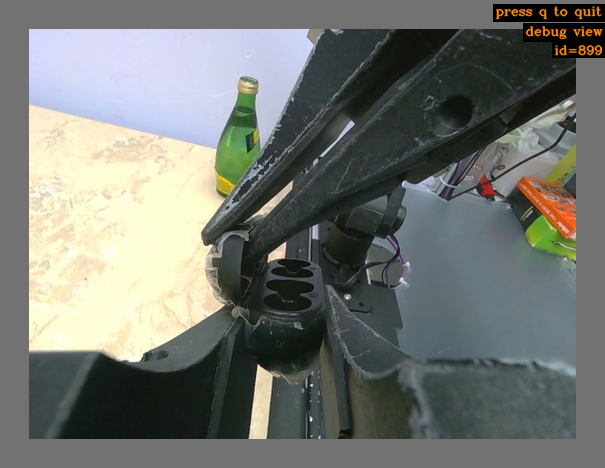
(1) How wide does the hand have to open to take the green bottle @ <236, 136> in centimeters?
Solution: 5.5 centimeters
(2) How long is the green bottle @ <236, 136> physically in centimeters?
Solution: 17.9 centimeters
